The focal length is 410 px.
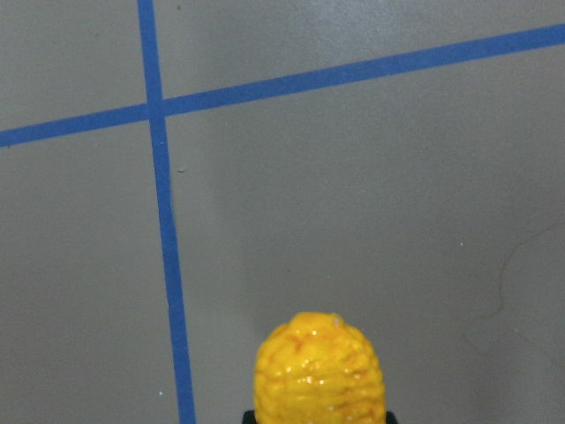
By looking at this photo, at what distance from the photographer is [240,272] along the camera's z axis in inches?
9.33

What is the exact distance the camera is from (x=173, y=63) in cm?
24.5

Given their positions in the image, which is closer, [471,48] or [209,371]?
[471,48]

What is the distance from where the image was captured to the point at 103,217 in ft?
0.828

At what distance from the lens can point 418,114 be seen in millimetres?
223

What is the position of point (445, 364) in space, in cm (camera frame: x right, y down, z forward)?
(8.7, 8.3, 21.9)

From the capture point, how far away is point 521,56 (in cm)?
21.5

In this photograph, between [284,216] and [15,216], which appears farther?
[15,216]

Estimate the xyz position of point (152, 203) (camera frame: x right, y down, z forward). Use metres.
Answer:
(-0.079, -0.004, 0.247)

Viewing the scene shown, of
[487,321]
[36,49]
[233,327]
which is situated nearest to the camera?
[487,321]

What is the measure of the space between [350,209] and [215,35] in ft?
0.426

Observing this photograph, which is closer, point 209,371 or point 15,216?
point 209,371

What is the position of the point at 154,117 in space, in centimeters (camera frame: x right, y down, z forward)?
(-7.8, -5.7, 24.7)

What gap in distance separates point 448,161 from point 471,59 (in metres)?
0.056

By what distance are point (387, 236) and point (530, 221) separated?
7.3 cm

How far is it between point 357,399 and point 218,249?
12.7 centimetres

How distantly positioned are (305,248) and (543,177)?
0.131 meters

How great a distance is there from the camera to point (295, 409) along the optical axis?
0.438ft

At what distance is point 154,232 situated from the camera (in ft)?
0.808

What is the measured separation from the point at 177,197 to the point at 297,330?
12.8cm

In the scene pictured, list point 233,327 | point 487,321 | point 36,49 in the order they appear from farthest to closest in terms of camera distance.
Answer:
point 36,49 → point 233,327 → point 487,321

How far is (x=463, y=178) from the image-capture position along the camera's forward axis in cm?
21.8

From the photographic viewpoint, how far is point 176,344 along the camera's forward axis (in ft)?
0.795
